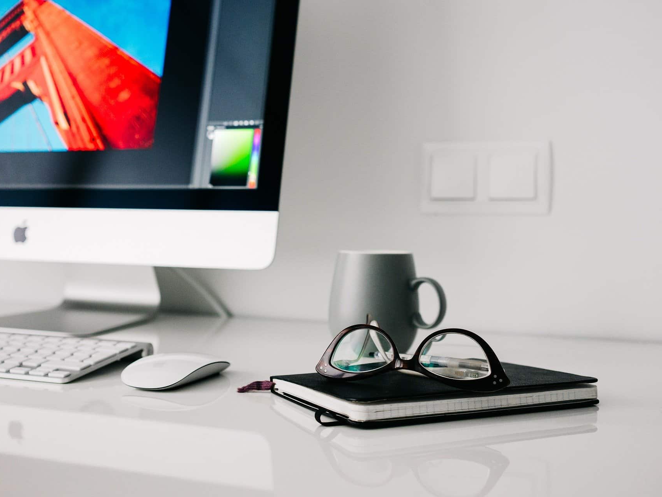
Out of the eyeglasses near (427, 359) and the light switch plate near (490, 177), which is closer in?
The eyeglasses
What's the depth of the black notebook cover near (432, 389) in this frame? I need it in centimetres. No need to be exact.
Roughly 54 centimetres
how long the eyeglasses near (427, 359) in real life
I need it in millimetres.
Roughly 124 millimetres
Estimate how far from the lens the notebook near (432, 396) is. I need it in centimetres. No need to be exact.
Roughly 53 centimetres
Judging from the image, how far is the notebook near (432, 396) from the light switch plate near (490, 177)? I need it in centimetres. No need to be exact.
Roughly 47 centimetres
